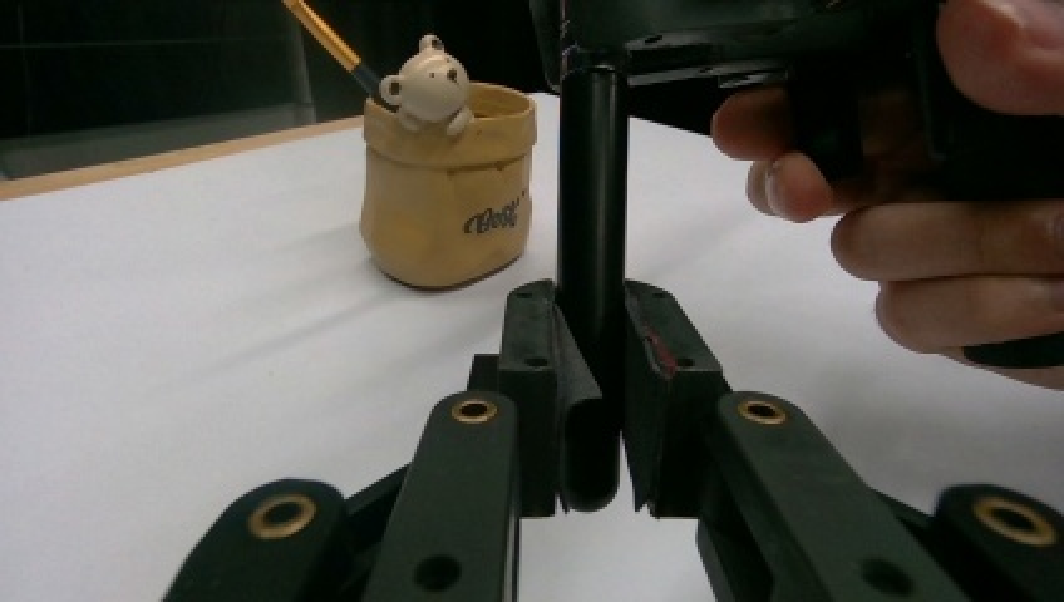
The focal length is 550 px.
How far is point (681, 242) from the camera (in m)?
0.313
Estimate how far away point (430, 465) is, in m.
0.061
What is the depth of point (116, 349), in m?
0.207
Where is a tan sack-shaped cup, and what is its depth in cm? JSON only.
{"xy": [447, 201], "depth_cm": 23.0}
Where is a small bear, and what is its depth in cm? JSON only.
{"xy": [427, 91], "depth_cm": 19.9}
